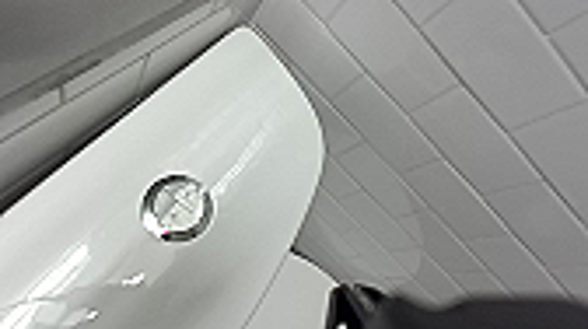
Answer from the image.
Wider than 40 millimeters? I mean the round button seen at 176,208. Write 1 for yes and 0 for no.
1

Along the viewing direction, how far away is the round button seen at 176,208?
It's about 26.7 centimeters away.

